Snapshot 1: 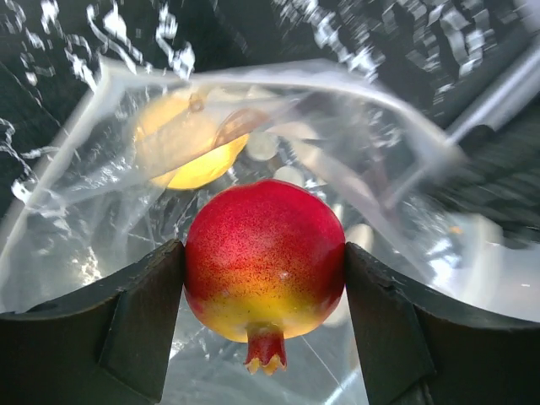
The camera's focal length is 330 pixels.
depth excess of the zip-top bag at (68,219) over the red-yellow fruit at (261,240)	154mm.
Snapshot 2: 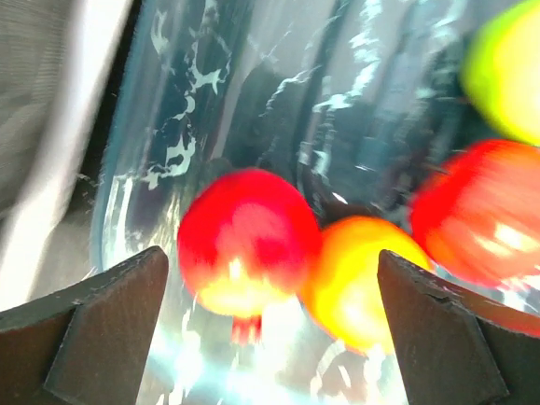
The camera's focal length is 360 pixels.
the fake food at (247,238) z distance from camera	167mm.
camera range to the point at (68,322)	78mm.
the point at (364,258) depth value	190mm.
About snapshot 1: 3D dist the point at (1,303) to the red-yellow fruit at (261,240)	268mm.
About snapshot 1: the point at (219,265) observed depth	121mm.
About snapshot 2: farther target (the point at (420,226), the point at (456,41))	The point at (456,41).
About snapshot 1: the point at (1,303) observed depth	264mm.
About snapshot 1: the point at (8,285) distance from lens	265mm.
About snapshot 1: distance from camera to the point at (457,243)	407mm.
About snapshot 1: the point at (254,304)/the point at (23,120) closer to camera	The point at (254,304).
